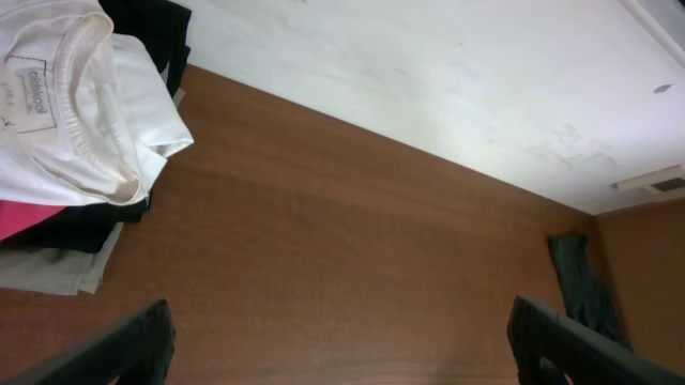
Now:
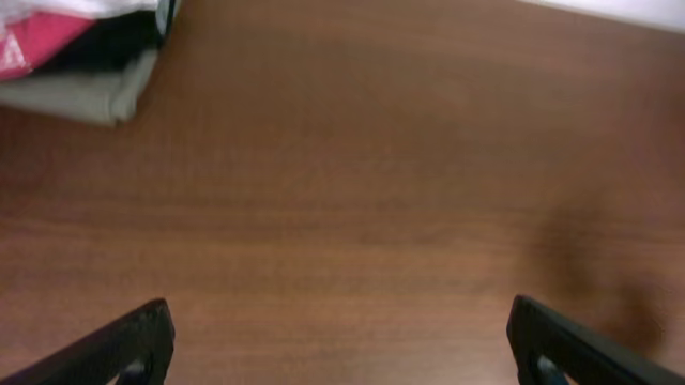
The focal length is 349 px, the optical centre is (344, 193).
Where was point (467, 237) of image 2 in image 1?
out of view
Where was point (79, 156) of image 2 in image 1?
[28, 335]
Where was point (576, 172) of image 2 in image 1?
[464, 321]
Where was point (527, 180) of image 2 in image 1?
[431, 331]
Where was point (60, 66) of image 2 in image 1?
[23, 244]
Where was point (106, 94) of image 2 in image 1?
[75, 271]
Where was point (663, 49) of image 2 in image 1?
[526, 208]
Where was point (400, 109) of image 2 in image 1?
[345, 268]
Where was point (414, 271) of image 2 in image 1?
out of view
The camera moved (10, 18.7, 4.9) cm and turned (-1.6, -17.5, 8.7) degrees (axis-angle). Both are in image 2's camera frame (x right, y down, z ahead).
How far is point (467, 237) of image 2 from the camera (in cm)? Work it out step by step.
Same point in image 1: out of view, so can't triangulate
Depth ≈ 39.2 cm
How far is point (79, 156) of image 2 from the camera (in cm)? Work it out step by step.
Same point in image 1: (28, 335)
Lens distortion: small
With the camera's turn undone = (28, 335) rotated by (1.6, 17.5, -8.7) degrees = (204, 330)
Shift in y = 330 − 156 = 174 px
Pixels from centre = 330 − 193 = 137 px
Depth = (focal length × move down − pixels from centre × move ahead) / shift = (349 × 18.7 − 137 × 4.9) / 174 = (6526.3 − 671.3) / 174 = 5855 / 174 = 33.6 cm
